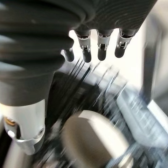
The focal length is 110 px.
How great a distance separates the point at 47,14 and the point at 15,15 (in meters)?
0.013

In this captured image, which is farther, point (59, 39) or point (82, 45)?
point (82, 45)

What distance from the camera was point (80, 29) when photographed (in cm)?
10.4

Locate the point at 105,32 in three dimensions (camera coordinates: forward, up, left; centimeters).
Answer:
(12.0, 5.5, -2.3)

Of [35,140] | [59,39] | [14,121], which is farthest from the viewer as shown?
[35,140]

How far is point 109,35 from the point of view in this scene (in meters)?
0.145

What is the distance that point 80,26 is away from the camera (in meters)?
0.095

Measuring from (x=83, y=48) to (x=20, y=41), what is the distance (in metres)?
0.126

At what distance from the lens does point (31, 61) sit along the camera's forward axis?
0.064 metres

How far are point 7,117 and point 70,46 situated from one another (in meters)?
0.078

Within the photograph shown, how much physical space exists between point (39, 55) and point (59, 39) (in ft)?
0.049

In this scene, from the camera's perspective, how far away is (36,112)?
3.77 inches

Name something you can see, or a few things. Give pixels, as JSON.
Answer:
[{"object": "pale rounded plate", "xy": [95, 140]}]

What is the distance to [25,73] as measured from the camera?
64 mm

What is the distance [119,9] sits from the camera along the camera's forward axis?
0.074m

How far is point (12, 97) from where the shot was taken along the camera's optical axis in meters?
0.077

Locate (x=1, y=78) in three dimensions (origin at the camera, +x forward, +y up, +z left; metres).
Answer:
(0.065, 0.003, 0.047)

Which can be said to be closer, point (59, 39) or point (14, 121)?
point (59, 39)
